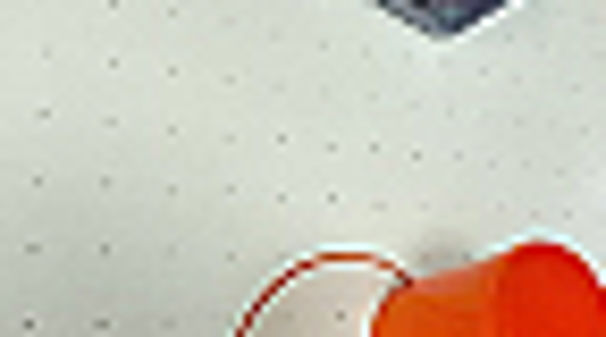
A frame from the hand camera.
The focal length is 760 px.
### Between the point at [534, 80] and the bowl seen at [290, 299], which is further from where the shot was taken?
The point at [534, 80].

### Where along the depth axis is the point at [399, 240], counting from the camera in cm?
37.3 centimeters.

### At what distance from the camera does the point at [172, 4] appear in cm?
34.1 centimeters.

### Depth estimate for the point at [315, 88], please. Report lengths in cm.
36.9 centimeters.

